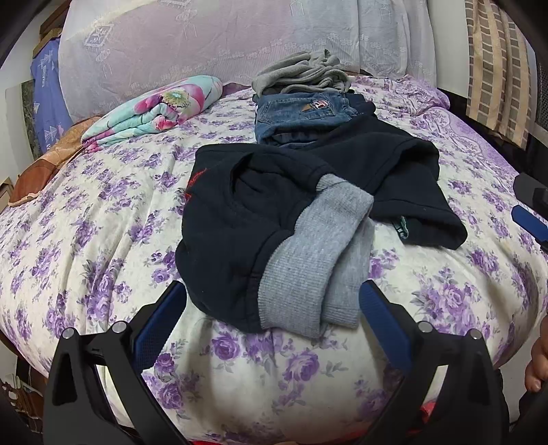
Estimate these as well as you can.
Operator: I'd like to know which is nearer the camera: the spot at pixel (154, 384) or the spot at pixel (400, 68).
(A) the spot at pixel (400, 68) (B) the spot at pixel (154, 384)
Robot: (B)
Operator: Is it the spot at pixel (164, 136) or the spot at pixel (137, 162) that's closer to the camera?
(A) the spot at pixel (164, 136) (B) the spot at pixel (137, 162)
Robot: (B)
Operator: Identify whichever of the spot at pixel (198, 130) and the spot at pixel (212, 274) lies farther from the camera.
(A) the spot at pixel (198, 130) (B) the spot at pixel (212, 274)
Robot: (A)
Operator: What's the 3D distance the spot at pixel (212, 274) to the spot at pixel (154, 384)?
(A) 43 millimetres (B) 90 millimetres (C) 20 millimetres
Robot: (B)
